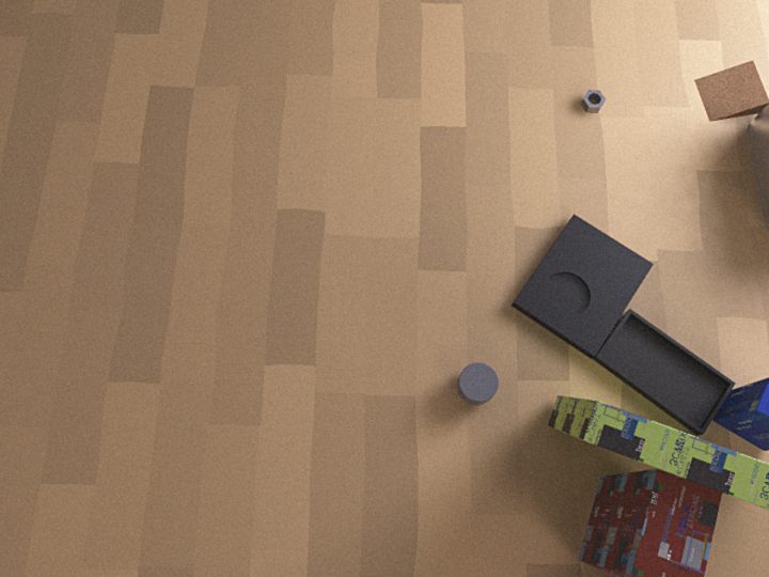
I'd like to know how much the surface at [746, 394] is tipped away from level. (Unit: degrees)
90
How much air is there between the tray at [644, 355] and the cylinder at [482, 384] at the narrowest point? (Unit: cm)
8.9
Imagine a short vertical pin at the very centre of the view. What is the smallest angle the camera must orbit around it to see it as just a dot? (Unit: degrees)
18
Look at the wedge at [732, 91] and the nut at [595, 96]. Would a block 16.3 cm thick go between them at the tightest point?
no
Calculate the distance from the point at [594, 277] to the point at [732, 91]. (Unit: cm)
24.5
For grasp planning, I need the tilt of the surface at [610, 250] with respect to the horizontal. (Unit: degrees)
0
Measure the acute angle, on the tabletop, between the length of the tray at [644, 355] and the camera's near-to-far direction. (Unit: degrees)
54
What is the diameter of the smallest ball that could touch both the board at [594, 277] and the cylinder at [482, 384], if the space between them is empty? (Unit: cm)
6.2
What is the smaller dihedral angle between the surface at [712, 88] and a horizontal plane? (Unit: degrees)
21
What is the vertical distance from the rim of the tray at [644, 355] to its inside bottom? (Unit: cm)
0.8
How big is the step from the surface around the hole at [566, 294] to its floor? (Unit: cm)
0.4
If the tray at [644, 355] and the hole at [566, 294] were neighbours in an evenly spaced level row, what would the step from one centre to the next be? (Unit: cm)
10.3
